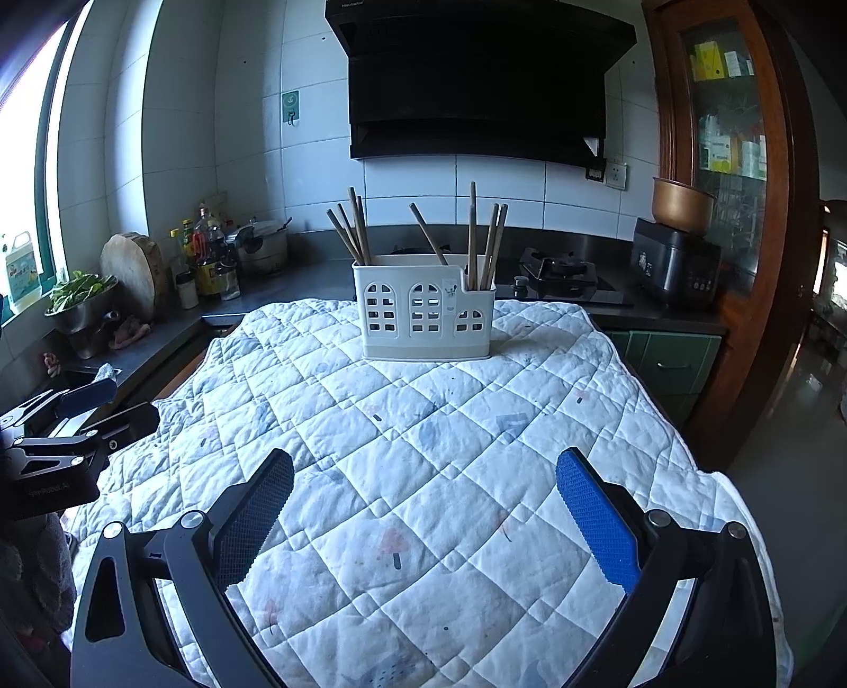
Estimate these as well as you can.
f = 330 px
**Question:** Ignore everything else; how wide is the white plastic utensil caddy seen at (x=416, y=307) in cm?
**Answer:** 18.7cm

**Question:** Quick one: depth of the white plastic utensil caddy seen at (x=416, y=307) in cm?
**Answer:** 43.7cm

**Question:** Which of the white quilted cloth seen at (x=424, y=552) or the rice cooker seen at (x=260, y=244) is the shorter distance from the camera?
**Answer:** The white quilted cloth

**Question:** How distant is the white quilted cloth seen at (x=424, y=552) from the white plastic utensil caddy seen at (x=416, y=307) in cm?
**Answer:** 30.8cm

